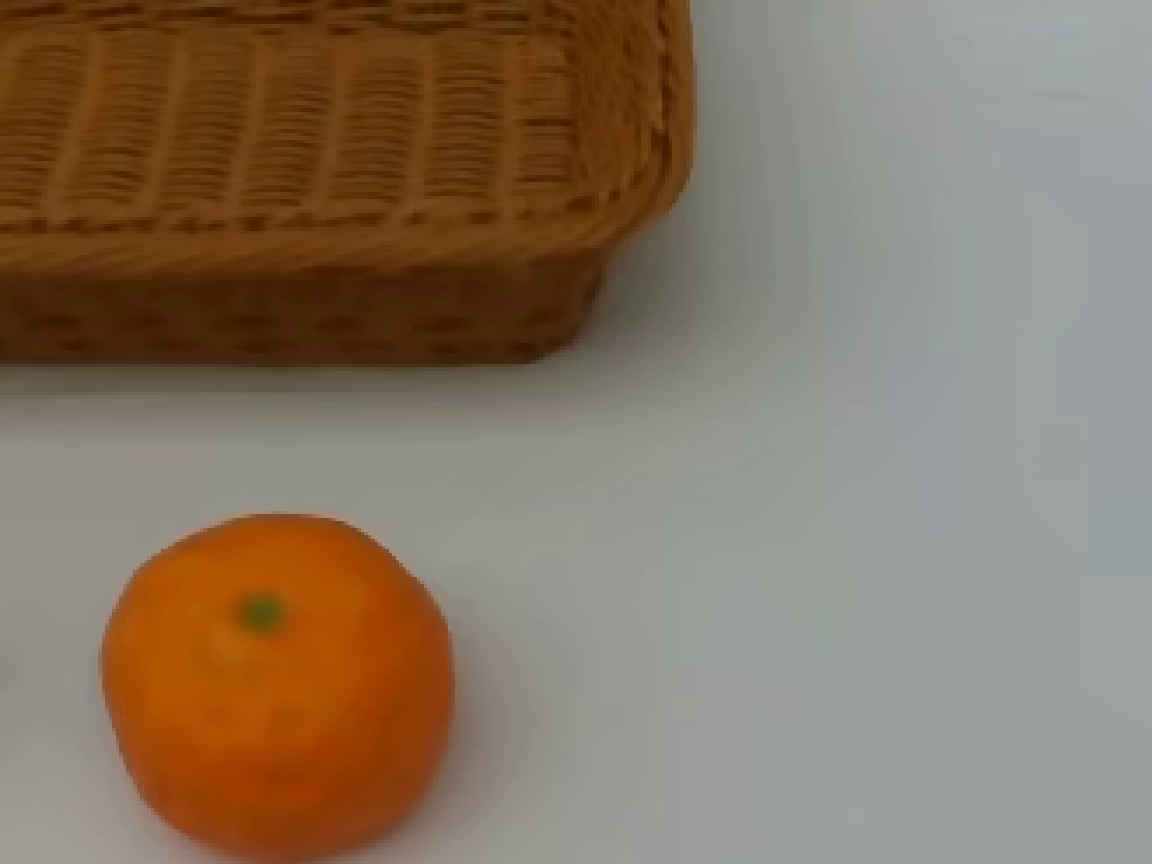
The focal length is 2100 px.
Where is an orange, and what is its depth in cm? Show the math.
Position in the image: (274, 659)
Opposite edges: (240, 519), (324, 855)
Size in the image = √((324 - 240)² + (855 - 519)²) = 346 px
Physical size ≈ 7.2 cm
Depth = focal length · physical size / size in the image = 2100 · 7.2 / 346 = 43.7 cm
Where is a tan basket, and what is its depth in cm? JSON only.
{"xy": [267, 85], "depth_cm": 61.2}
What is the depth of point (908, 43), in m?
0.636
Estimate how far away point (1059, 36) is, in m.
0.635
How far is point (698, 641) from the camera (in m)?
0.483
